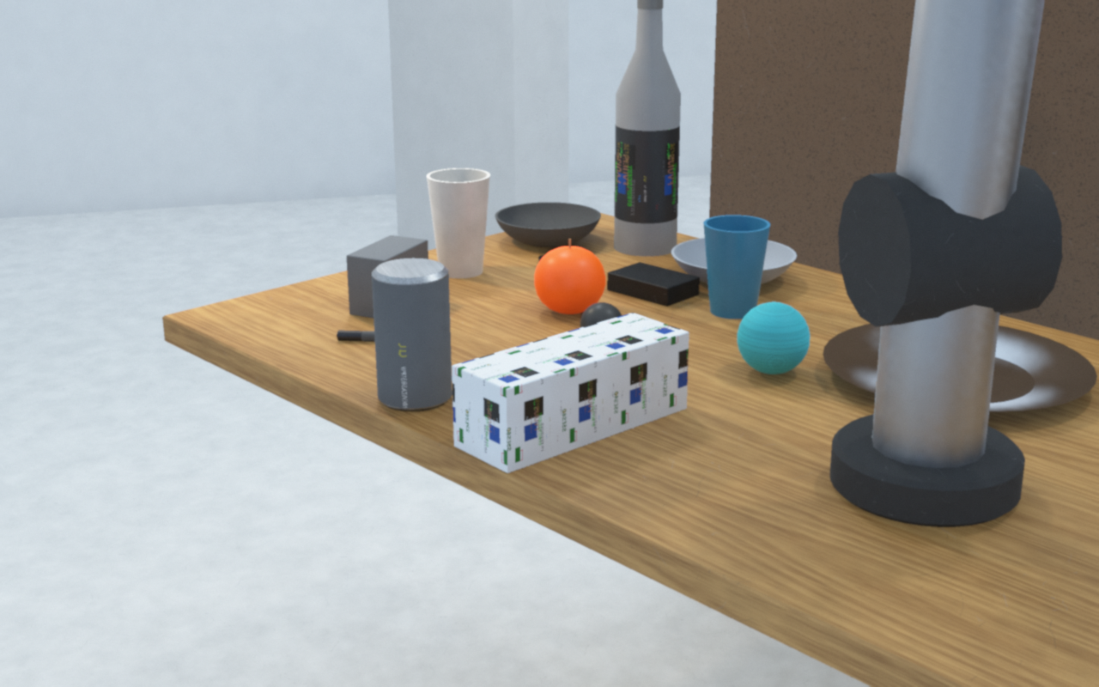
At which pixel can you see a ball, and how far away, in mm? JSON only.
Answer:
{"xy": [773, 337], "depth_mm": 1276}

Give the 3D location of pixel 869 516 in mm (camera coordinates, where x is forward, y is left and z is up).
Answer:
(1042, -235, -127)

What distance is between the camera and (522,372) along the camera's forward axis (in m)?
1.123

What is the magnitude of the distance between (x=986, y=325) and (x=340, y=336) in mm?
648

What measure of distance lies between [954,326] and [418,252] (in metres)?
0.661

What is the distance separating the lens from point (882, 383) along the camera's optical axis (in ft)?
3.448

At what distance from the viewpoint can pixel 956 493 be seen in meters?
1.012

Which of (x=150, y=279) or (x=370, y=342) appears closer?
(x=370, y=342)

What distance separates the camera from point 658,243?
1.678 m

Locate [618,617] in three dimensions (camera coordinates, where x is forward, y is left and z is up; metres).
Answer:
(2.157, -0.105, -0.417)

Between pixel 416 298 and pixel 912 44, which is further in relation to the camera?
pixel 416 298

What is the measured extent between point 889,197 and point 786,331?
31.3 cm

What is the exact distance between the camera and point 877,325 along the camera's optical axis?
1013mm

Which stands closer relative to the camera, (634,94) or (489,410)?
(489,410)

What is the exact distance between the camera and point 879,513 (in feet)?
3.399

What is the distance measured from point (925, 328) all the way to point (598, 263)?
0.509 meters

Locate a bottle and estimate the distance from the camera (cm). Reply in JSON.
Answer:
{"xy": [646, 144], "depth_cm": 163.6}

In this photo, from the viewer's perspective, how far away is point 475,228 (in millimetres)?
1583

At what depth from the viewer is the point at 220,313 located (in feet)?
4.879
